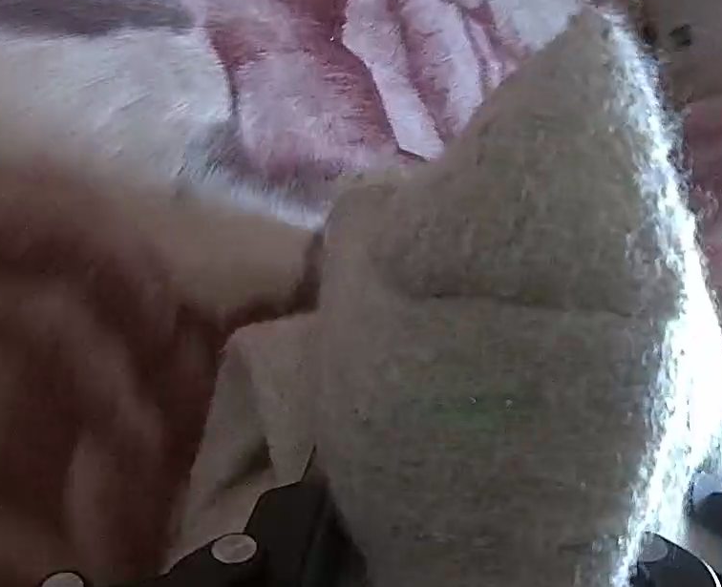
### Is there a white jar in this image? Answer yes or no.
no

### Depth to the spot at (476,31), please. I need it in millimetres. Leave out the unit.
545

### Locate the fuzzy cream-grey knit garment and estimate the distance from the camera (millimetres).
(507,358), 76 mm

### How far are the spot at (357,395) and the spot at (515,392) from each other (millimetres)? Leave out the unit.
24

